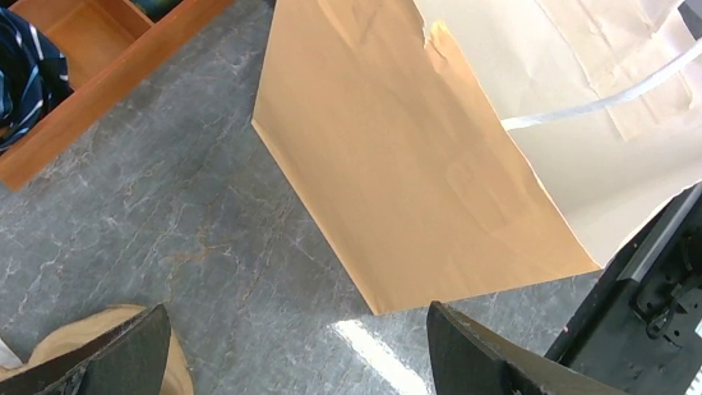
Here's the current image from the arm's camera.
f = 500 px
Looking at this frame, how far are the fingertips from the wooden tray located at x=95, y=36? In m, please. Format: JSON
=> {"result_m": 0.406}
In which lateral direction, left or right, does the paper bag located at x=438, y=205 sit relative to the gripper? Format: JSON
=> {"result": "right"}
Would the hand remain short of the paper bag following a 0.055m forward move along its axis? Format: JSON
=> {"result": true}
